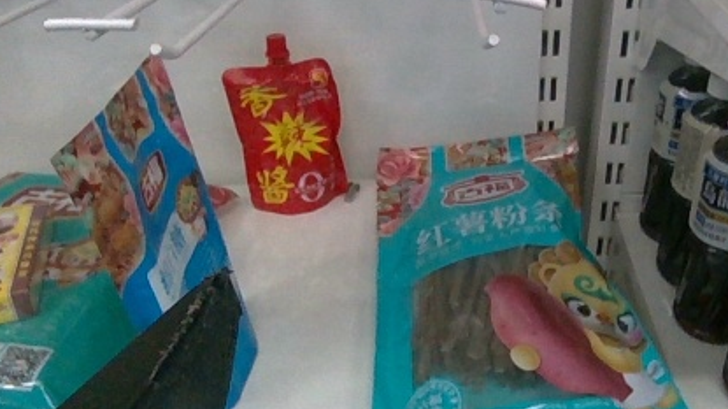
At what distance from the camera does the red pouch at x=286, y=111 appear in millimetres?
I'd estimate 635 millimetres.

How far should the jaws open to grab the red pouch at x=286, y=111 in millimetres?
It measures about 93 millimetres.

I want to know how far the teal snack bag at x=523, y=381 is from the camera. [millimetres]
Looks like 440 millimetres.

